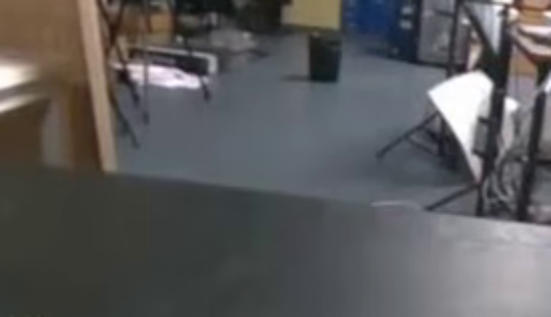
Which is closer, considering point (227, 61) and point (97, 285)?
point (97, 285)

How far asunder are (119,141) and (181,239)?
3.149 m

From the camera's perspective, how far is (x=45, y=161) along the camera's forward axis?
1387mm

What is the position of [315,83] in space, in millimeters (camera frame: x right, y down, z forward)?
(327, -563, 5187)

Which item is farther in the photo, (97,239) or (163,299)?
(97,239)

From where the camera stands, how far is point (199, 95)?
464.5 centimetres

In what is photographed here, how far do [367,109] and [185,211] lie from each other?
395.3cm

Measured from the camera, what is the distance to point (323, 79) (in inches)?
211.22

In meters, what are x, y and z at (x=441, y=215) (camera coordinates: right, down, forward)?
(0.159, 0.053, 0.617)

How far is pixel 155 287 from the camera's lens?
0.488m

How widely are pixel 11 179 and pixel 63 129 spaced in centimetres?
70.6

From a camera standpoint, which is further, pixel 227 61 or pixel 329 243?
pixel 227 61

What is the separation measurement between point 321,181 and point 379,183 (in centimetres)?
27.1

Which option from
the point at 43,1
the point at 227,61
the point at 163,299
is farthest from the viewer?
the point at 227,61

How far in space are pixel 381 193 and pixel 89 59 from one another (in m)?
1.979

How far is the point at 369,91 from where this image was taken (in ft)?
16.572

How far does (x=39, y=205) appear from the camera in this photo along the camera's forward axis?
24.92 inches

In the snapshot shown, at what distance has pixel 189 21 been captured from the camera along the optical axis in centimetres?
633.0

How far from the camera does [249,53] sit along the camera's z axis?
20.038 ft

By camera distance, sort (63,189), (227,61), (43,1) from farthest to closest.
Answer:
(227,61) → (43,1) → (63,189)

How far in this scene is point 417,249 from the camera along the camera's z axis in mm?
549

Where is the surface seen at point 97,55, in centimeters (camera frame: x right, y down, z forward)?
(-27.8, -16.1, 118.1)

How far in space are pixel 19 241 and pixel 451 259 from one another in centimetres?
34.4
